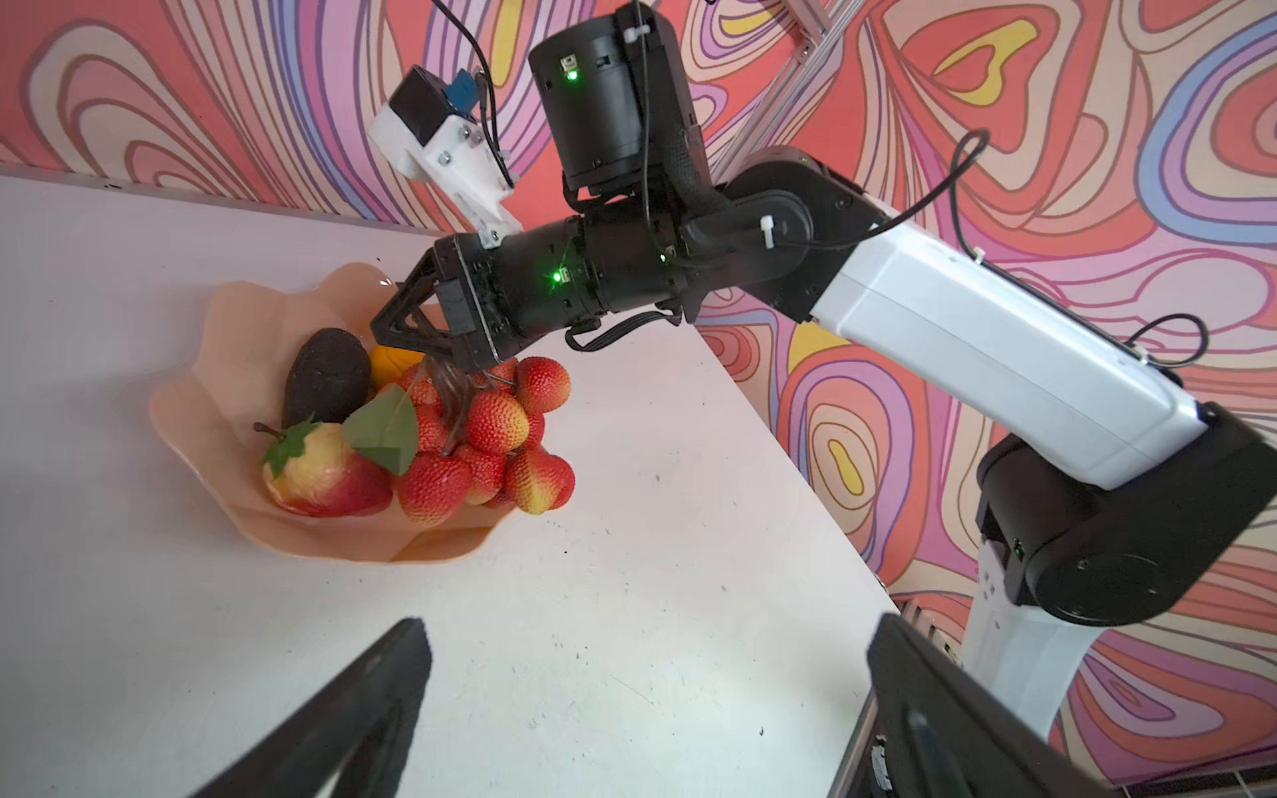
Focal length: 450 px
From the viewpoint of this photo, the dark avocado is 0.328 metres away.
